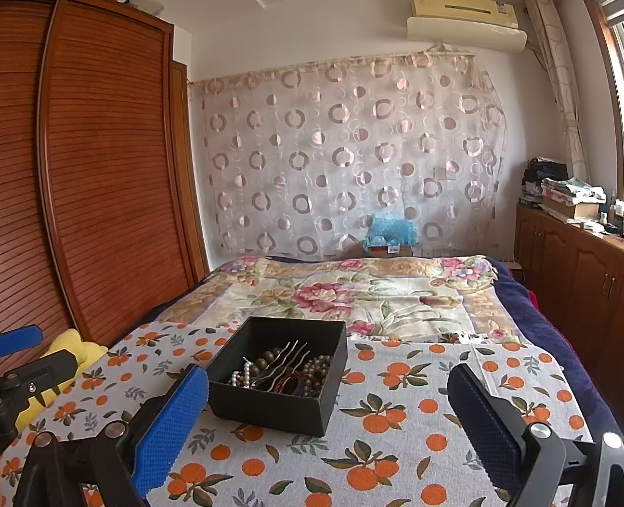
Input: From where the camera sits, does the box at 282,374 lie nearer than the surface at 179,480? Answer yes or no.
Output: No
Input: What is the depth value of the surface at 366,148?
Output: The surface at 366,148 sits about 2.0 metres away.
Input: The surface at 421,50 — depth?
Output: 1.7 metres, roughly.
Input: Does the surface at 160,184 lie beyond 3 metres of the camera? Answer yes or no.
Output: No
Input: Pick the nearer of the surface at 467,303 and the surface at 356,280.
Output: The surface at 467,303 sits closer.
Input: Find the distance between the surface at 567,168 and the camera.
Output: Close to 1.4 metres.
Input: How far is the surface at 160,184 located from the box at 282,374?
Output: It's about 1.2 metres.
